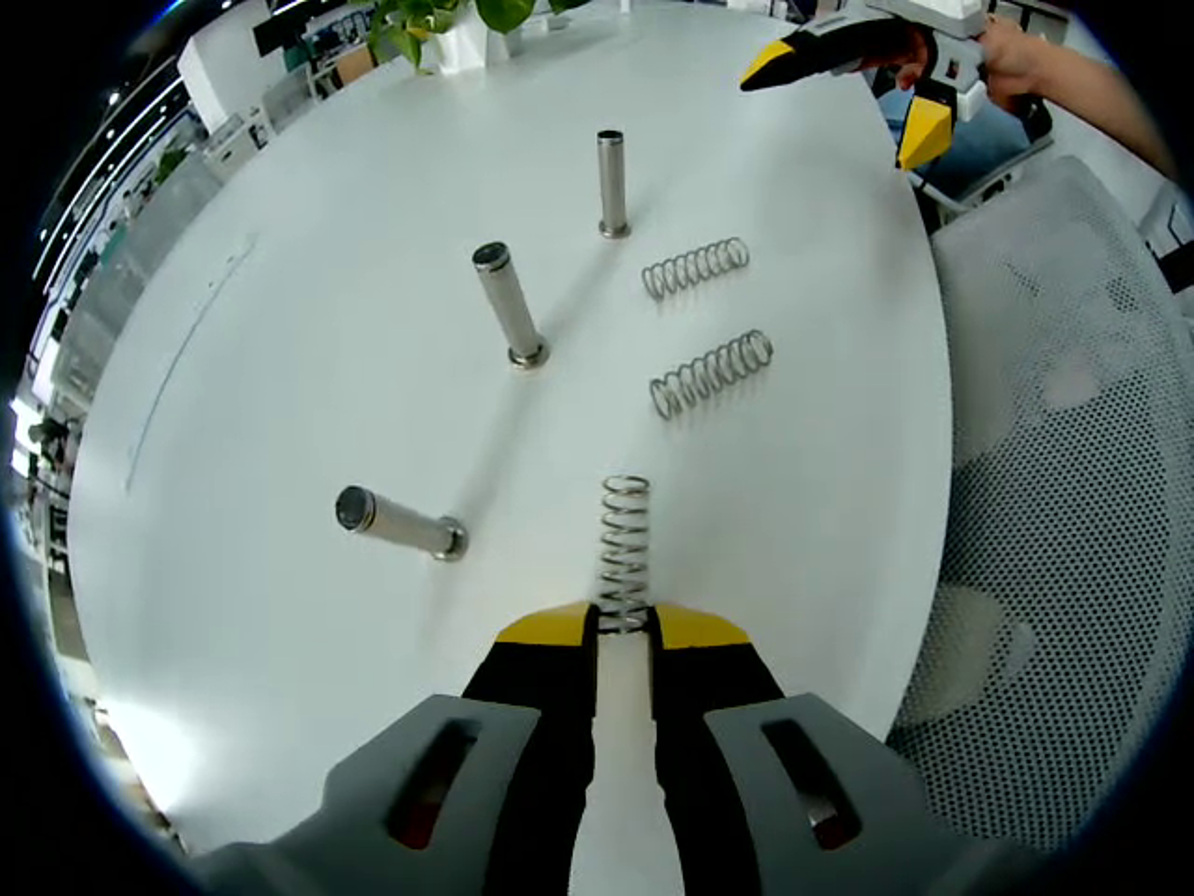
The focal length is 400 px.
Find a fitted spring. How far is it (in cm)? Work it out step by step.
Pixel: (624, 521)
Edges: (601, 553), (645, 555)
Size in pixels = sqrt((645 - 601)**2 + (555 - 553)**2) = 44 px
Actual size ~ 1.5 cm
Depth = focal length * actual size / size in pixels = 400 * 1.5 / 44 = 13.6 cm
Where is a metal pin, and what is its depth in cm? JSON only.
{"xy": [610, 159], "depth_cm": 14.2}
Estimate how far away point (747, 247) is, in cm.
18.2
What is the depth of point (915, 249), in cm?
19.0
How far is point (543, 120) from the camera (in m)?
0.250
